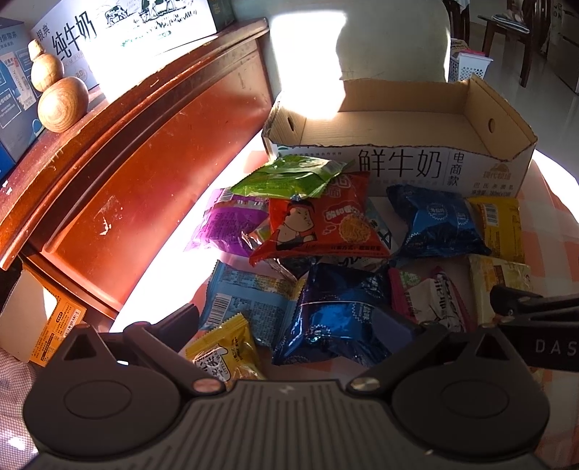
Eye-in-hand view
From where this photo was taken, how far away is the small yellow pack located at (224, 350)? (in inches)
About 7.3 in
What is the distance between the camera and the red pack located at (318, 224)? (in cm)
About 18.2 cm
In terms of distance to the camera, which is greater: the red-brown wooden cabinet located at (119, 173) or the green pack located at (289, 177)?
The red-brown wooden cabinet
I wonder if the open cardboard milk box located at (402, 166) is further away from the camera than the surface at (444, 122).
No
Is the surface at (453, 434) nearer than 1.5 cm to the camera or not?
No
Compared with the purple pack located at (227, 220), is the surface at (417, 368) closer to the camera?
Yes
